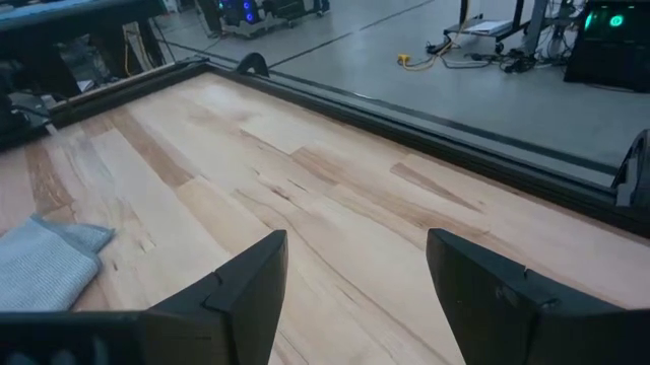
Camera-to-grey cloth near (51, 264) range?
297 mm
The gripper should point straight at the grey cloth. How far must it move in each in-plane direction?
261 mm left; 117 mm down
